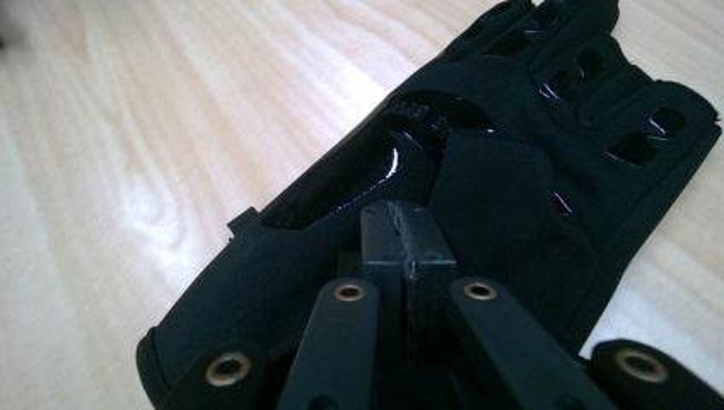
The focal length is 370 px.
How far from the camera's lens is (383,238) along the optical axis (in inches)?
3.34

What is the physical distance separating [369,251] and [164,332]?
2.70 inches

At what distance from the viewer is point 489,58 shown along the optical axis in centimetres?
14.5

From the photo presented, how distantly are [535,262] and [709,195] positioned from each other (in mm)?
78

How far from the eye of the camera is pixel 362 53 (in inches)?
6.41

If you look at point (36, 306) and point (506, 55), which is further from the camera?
point (506, 55)

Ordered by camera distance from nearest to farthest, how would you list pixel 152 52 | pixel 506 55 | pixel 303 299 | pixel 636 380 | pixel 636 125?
pixel 636 380, pixel 303 299, pixel 636 125, pixel 506 55, pixel 152 52

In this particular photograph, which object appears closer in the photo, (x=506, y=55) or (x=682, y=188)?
(x=682, y=188)

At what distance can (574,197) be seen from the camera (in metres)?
0.115

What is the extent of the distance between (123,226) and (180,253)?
0.025 metres

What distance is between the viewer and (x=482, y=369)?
0.055 m

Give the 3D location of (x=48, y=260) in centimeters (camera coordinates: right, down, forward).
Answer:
(-10.9, 1.9, 12.8)

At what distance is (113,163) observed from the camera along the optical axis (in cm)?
14.4

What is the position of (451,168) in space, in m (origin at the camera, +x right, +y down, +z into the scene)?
(0.028, -0.011, 0.115)

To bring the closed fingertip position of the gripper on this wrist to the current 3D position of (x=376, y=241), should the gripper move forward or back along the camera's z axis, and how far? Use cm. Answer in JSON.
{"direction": "back", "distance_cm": 2.9}

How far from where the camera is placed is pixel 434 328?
7.5 cm

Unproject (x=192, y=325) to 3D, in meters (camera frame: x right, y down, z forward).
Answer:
(-0.042, 0.030, 0.093)

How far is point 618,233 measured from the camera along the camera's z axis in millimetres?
98

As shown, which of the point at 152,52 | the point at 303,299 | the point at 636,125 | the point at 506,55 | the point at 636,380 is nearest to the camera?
the point at 636,380

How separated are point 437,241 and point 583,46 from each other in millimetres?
118

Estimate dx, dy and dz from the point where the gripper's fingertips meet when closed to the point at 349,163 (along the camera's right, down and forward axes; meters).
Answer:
(-0.013, -0.019, 0.002)

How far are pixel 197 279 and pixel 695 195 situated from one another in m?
0.165

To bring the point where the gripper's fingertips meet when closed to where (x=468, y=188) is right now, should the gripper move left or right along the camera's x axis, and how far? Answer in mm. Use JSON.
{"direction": "right", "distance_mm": 24}

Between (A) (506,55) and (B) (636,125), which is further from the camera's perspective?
(A) (506,55)

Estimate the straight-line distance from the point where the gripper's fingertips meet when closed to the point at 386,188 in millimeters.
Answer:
11

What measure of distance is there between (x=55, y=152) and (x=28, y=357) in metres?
0.079

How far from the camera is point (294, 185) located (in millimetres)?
116
